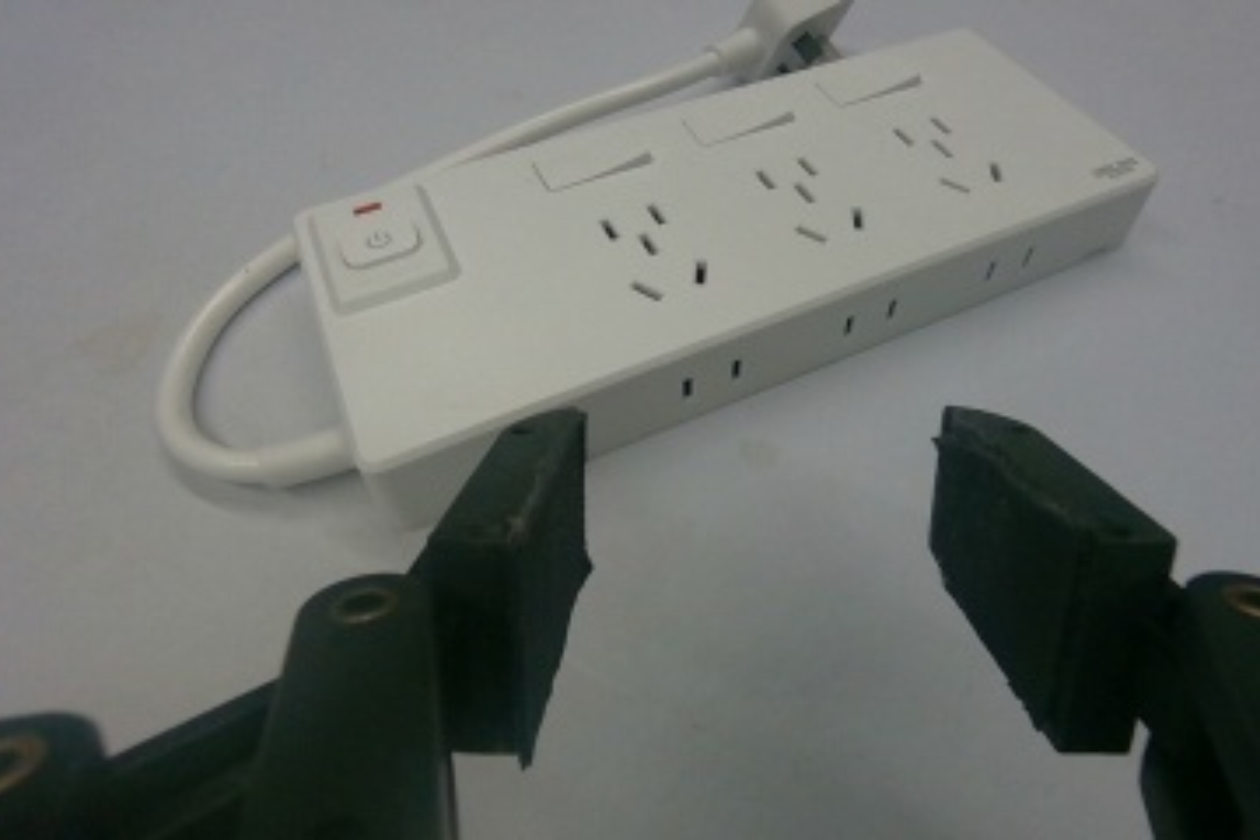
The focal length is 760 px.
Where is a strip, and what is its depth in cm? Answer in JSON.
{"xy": [740, 264], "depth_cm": 17.9}
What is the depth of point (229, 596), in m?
0.157
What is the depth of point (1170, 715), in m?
0.065
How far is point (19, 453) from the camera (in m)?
0.177
